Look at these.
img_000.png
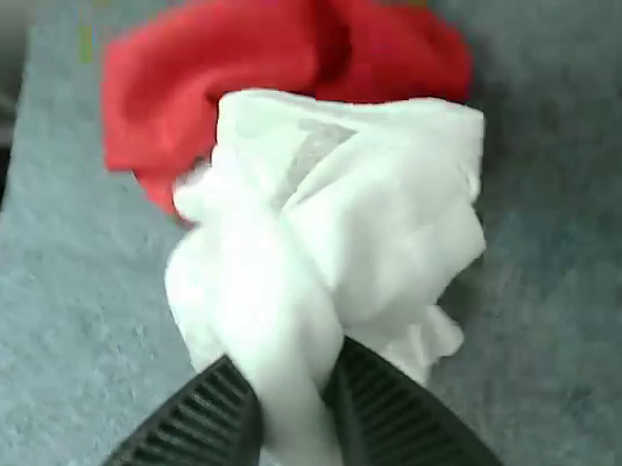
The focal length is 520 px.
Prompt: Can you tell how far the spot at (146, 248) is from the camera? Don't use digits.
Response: Thirty-six centimetres

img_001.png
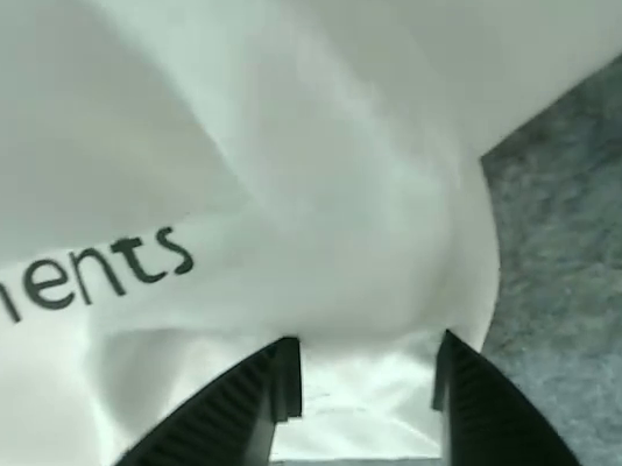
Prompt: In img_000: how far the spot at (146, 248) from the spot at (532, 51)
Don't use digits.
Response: Twenty-seven centimetres

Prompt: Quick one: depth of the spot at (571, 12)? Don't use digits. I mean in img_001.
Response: Ten centimetres

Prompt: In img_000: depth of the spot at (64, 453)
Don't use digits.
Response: Thirty-six centimetres

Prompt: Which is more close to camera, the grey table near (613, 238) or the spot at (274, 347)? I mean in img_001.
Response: The grey table near (613, 238)

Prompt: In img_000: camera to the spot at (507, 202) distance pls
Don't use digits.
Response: Twenty-eight centimetres

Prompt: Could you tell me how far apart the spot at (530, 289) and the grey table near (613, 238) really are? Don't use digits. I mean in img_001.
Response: Two centimetres

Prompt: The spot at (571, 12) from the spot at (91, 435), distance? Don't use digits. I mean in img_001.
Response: Seventeen centimetres

